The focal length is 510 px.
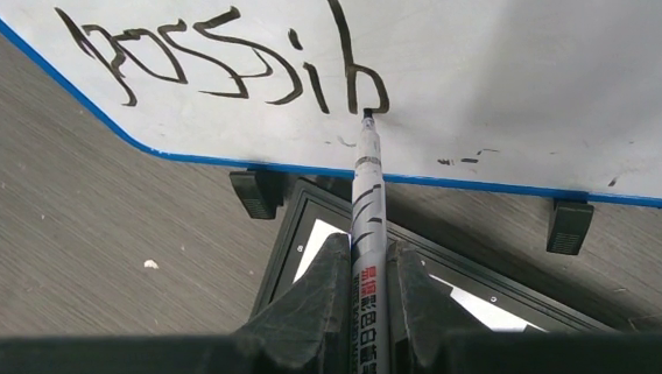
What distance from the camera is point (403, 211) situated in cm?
24.0

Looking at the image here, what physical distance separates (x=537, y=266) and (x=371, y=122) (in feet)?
0.367

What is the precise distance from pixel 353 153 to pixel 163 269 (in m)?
0.162

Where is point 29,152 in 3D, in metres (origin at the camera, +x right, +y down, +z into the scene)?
(-0.185, -0.022, 0.329)

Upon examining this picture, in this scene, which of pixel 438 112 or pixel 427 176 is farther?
pixel 427 176

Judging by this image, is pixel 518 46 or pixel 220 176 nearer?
pixel 518 46

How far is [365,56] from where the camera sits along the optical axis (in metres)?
0.151

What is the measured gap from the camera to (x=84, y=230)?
0.326 metres

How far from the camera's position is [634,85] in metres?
0.127

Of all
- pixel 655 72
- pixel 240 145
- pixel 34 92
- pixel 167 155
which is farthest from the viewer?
pixel 34 92

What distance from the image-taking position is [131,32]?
0.176 meters

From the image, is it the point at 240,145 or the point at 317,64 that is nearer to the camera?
the point at 317,64

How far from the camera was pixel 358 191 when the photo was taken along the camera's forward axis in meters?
0.151

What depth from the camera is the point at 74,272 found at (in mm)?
337

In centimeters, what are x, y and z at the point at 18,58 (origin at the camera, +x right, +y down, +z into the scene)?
(-18.5, -7.6, 31.8)

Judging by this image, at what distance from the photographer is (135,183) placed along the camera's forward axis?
304mm

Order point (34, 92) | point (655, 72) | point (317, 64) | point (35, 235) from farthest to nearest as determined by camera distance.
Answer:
point (35, 235)
point (34, 92)
point (317, 64)
point (655, 72)

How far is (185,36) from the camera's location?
0.556ft

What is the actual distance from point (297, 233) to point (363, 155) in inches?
3.82

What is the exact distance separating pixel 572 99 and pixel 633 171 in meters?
0.041

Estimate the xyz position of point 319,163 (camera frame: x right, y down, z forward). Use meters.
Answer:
(-0.004, -0.010, 0.222)

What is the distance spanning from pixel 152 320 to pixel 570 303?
243 millimetres

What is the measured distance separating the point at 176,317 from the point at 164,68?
0.582ft
